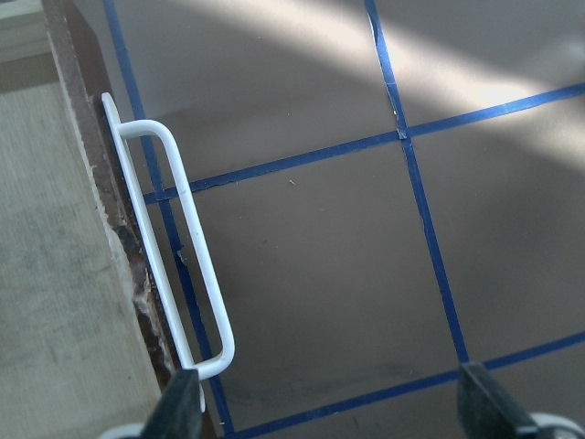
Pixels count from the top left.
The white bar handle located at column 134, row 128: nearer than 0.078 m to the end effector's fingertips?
no
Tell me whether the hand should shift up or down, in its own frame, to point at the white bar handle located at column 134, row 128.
up
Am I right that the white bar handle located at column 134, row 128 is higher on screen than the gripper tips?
yes
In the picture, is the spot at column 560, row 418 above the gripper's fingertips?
no
